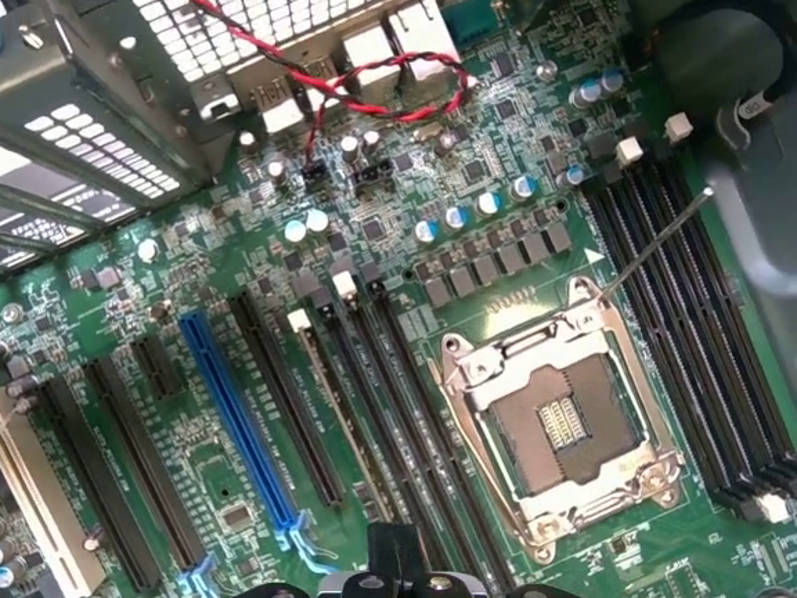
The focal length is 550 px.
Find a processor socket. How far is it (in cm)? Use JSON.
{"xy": [555, 407], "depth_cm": 21.9}
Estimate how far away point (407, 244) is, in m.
0.21
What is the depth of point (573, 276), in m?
0.22
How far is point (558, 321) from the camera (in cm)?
21.6
